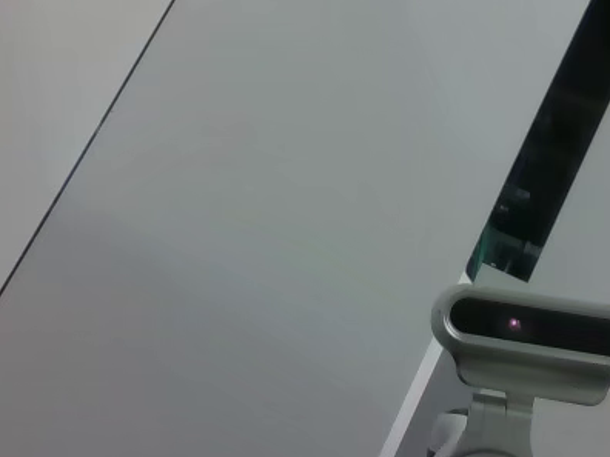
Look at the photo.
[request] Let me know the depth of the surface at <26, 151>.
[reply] I'd say 816 mm.
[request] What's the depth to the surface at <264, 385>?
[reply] Close to 845 mm.
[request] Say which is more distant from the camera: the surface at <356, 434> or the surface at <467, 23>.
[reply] My answer is the surface at <467, 23>.
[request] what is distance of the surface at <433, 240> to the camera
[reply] Its depth is about 896 mm.
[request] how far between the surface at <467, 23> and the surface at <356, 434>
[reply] Roughly 438 mm.
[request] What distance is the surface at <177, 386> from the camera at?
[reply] Around 841 mm.
